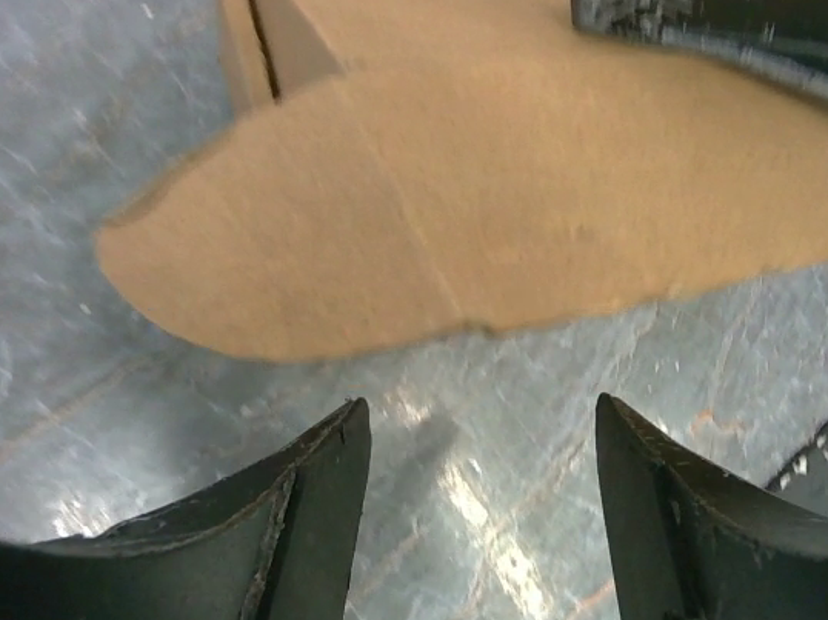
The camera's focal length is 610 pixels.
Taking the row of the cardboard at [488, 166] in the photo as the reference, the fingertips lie below it.
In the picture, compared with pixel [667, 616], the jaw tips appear higher.
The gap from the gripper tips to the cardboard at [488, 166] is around 8.0 cm.
